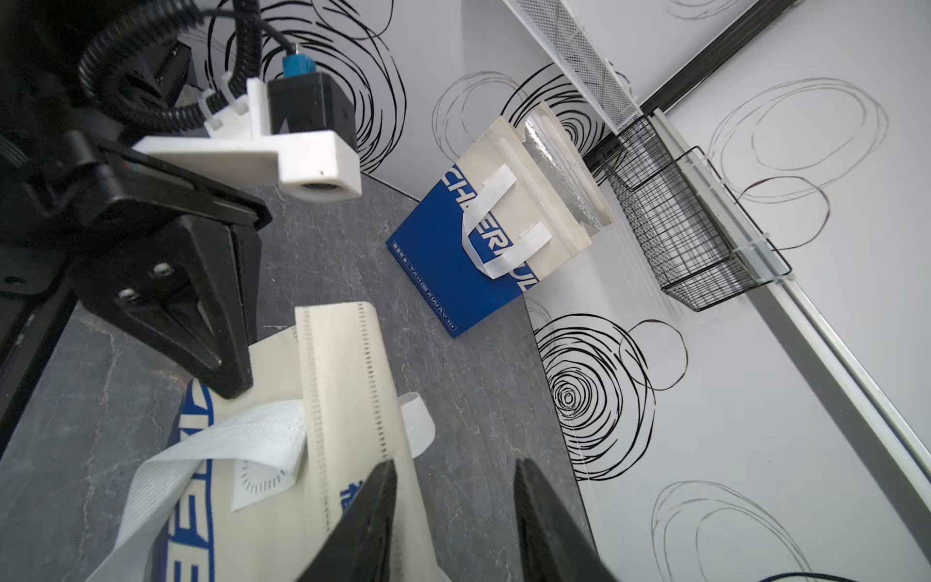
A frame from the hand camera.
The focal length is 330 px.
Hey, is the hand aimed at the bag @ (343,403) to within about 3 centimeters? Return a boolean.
False
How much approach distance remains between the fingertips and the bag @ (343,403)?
About 3.7 centimeters.
